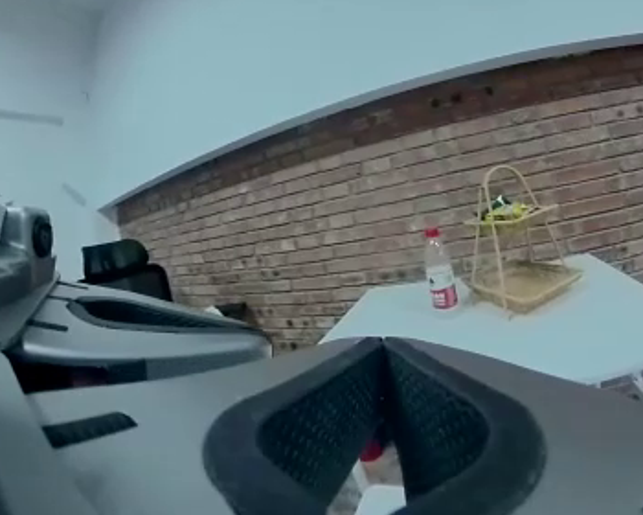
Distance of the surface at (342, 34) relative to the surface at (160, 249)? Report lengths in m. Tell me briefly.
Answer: A string stretched from the surface at (160, 249) to the surface at (342, 34) would measure 1.629 meters.
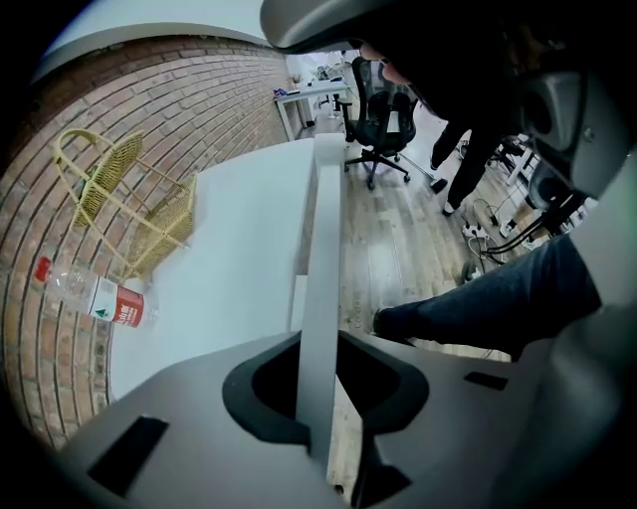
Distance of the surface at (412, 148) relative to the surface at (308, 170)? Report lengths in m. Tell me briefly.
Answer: A string stretched from the surface at (308, 170) to the surface at (412, 148) would measure 2.180 meters.
